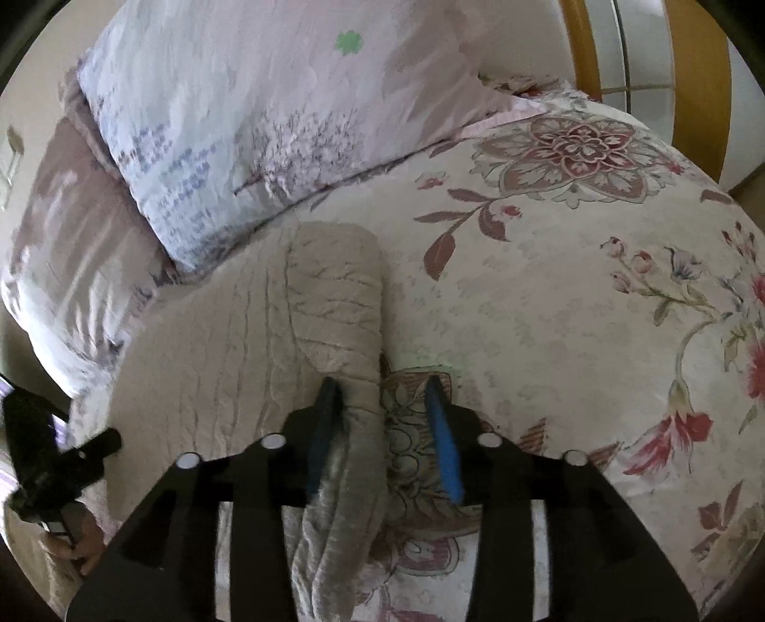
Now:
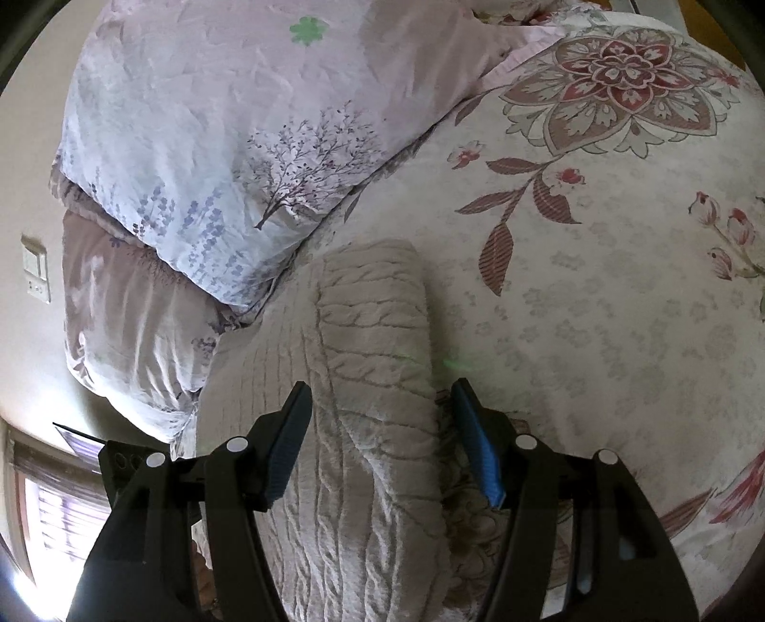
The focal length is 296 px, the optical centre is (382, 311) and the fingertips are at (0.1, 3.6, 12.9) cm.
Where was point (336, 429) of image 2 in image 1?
[294, 354]
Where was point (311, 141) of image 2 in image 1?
[312, 132]
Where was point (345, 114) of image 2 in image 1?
[348, 119]
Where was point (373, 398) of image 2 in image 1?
[334, 330]
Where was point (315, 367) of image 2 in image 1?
[276, 302]
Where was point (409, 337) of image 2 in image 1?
[370, 292]
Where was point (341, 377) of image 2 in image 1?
[301, 313]
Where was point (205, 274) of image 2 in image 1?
[167, 223]
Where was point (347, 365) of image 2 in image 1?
[308, 304]
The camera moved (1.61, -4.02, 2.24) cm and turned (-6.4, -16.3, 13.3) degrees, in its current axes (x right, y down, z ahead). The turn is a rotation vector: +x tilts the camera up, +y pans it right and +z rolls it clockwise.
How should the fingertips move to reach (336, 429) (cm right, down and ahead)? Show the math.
Match in image 1: (294, 354)
Lens distortion: small
Without the rotation = (294, 354) rotated by (6.4, 16.3, -13.3) degrees = (388, 328)
Disparity in y = 328 - 429 = -101 px
Pixels from centre = 328 - 311 = 17 px
Depth = (focal length * move down - pixels from centre * move ahead) / disparity = (296 * (-4.02) - 17 * 2.24) / (-101) = (-1189.92 - 38.08) / (-101) = -1228 / (-101) = 12.2 cm
Right of the camera ≈ -2.0 cm
Down from the camera ≈ 5.2 cm
From the fingertips = (right, down, depth) - fingertips = (-2.0, 5.2, 12.2) - (0.1, 3.6, 12.9) = (-2.1, 1.6, -0.7) cm
Between the fingers? maybe
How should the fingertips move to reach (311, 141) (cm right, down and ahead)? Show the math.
Match in image 1: (312, 132)
Lens distortion: too large to triangulate
Depth ≈ 19.1 cm
Right of the camera ≈ -5.3 cm
Down from the camera ≈ -12.7 cm
From the fingertips = (right, down, depth) - fingertips = (-5.3, -12.7, 19.1) - (0.1, 3.6, 12.9) = (-5.4, -16.3, 6.2) cm
Between the fingers? no
